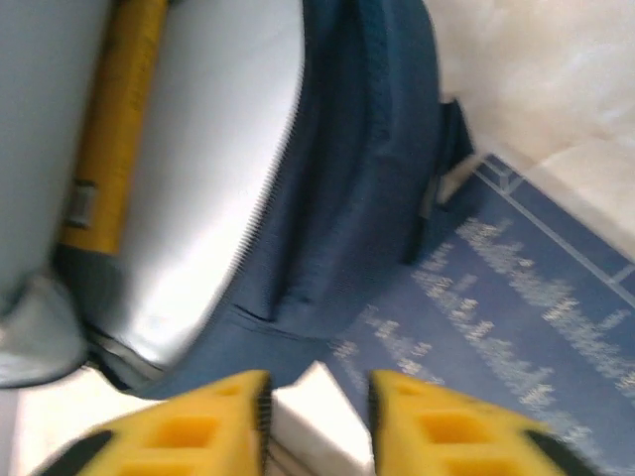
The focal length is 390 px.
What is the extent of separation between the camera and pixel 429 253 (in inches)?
7.20

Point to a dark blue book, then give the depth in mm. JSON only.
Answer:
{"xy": [516, 327], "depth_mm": 159}

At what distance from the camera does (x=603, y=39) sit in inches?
5.85

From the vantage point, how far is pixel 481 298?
16.9 centimetres

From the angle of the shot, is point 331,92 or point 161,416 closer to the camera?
point 161,416

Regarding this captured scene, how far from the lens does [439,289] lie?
0.592 feet

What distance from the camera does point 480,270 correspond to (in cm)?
17.0

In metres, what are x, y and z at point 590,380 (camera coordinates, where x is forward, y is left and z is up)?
(0.143, -0.101, -0.051)

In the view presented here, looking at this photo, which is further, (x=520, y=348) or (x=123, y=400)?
(x=123, y=400)

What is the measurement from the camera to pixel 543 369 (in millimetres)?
152

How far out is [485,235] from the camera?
17.0 cm

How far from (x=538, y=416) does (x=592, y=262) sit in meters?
0.064

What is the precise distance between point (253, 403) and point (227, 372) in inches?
4.16

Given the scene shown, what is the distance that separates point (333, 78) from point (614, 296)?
0.130 meters

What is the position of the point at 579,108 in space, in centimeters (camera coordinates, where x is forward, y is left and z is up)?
(15.2, -10.3, 5.3)

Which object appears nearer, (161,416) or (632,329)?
(161,416)

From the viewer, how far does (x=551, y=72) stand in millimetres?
159

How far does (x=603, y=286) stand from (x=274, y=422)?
0.187 metres
